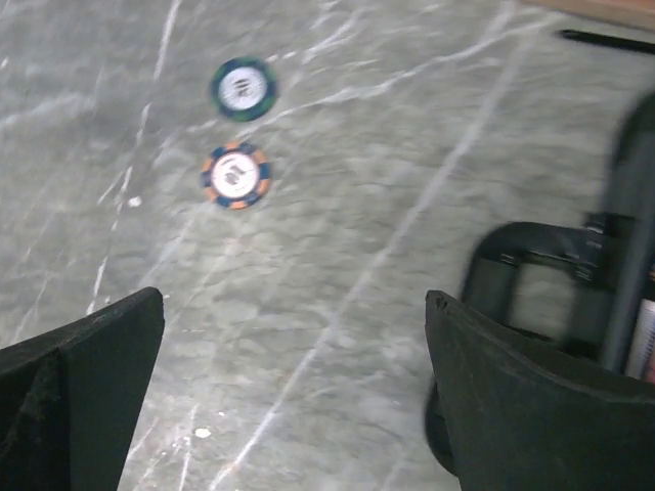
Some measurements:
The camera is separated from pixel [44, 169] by 268 mm.
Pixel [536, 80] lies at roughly 267 mm from the camera.
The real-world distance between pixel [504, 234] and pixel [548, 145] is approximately 66 mm.
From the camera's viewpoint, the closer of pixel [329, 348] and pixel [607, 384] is pixel [607, 384].
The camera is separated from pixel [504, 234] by 242 mm.
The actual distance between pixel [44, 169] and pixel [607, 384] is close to 303 mm.
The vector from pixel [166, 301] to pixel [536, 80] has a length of 256 mm.
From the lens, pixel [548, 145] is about 263 mm away.
